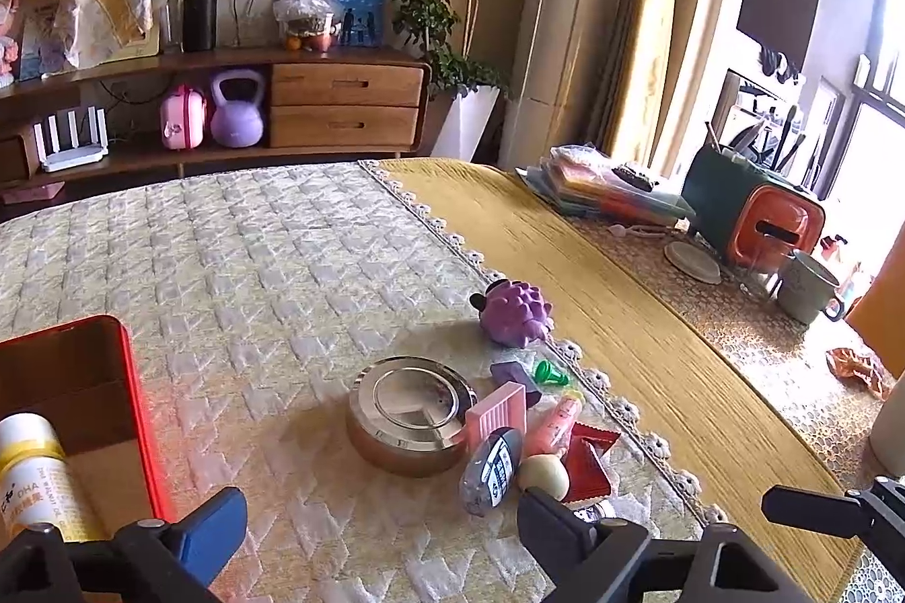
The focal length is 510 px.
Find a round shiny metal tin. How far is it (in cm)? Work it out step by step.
Location: (408, 407)
Opposite edges: (348, 402), (463, 427)
Size in pixels = sqrt((463 - 348)^2 + (427 - 402)^2) = 118 px
Actual size ≈ 6.6 cm
Distance from the camera = focal length * actual size / size in pixels = 510 * 6.6 / 118 = 28.5 cm
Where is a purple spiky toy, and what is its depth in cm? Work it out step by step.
Location: (513, 312)
Opposite edges: (499, 280), (528, 343)
Size in pixels = sqrt((528 - 499)^2 + (343 - 280)^2) = 69 px
Actual size ≈ 5.1 cm
Distance from the camera = focal length * actual size / size in pixels = 510 * 5.1 / 69 = 37.7 cm
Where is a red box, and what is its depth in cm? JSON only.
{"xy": [72, 373], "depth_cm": 27.0}
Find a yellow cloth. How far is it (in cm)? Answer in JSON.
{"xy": [722, 434], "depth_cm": 33.1}
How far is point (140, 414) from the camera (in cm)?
21.8
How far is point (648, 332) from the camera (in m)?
0.42
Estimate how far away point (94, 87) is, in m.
1.36
